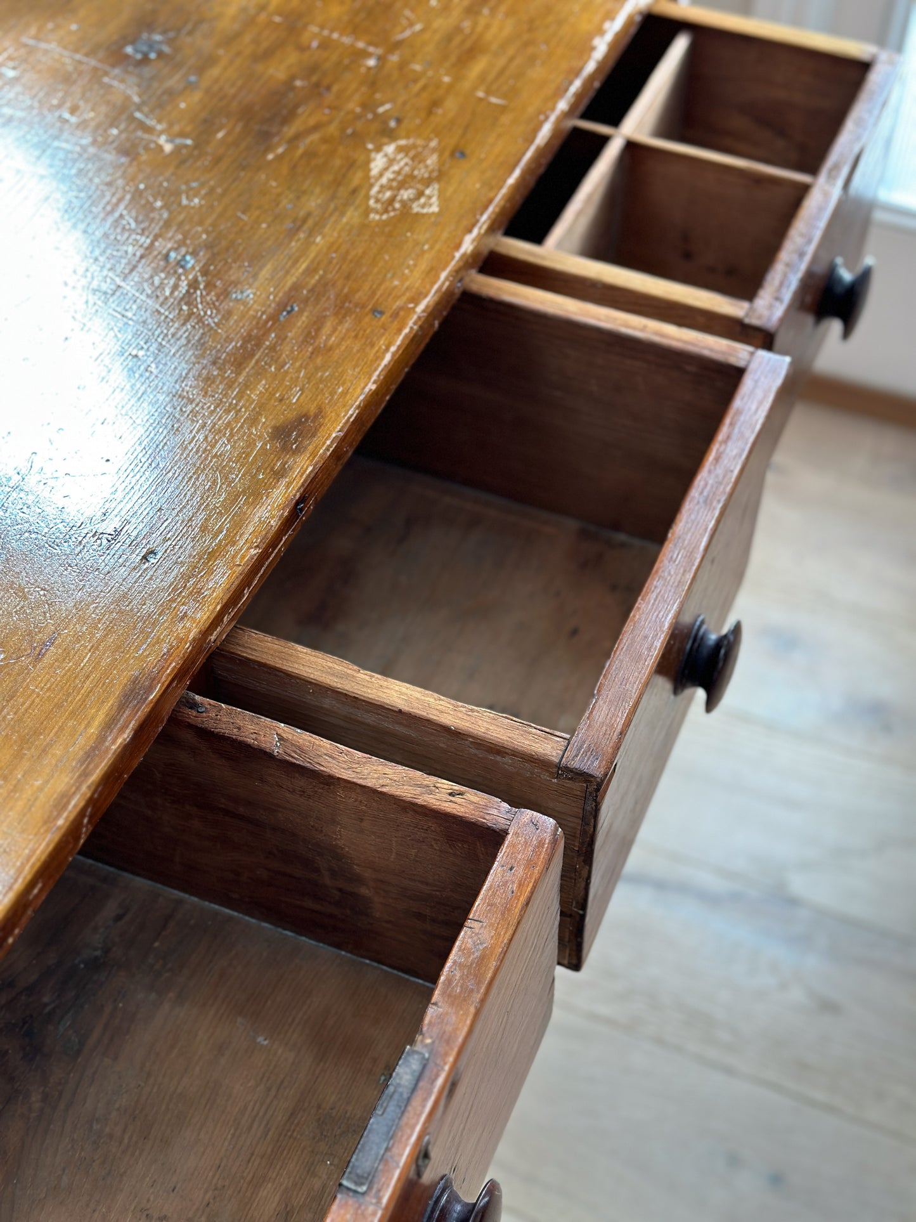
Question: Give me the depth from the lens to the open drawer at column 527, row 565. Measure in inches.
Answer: 38.6 inches

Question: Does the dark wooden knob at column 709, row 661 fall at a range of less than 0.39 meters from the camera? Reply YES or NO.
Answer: NO

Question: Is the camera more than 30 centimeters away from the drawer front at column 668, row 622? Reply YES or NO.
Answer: YES

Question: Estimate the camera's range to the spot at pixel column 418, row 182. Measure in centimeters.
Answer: 85.0 centimeters

